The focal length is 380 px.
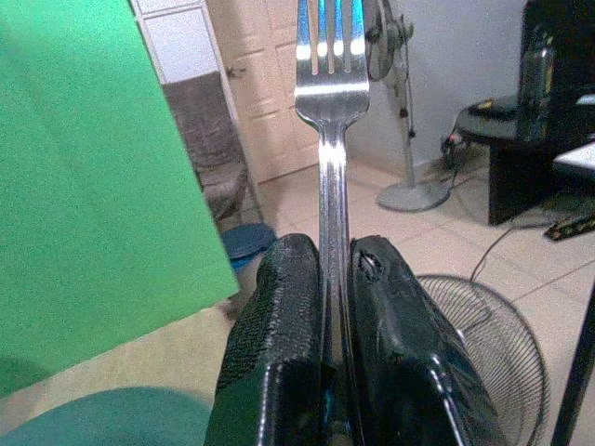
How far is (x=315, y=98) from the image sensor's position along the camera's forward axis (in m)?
0.123

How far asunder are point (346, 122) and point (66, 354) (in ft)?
1.191

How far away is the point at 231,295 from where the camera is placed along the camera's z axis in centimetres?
39.7

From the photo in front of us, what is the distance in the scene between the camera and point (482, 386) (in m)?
0.060

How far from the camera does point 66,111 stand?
291 millimetres

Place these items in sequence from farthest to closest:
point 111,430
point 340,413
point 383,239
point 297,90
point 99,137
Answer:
point 99,137
point 111,430
point 297,90
point 383,239
point 340,413

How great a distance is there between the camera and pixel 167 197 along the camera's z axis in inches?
13.39

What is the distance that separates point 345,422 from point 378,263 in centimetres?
3.0

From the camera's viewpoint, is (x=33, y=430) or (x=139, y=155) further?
(x=139, y=155)

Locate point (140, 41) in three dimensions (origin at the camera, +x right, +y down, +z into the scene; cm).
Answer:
(-12.3, -14.2, 29.2)

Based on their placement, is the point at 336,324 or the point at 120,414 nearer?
the point at 336,324

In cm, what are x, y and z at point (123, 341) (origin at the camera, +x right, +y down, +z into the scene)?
(-17.2, 11.5, 36.9)

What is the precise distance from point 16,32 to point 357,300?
0.319m

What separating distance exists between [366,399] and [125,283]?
1.103ft

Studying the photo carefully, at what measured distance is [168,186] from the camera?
0.337 meters

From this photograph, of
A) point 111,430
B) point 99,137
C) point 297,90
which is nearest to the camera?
point 297,90

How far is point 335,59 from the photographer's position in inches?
4.95

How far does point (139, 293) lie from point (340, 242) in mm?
316

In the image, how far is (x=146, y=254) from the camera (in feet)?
1.147

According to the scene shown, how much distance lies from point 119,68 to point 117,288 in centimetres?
19.2

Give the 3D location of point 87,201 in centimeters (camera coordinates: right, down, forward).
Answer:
(-17.7, -1.9, 31.7)

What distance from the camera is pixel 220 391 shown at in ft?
0.199
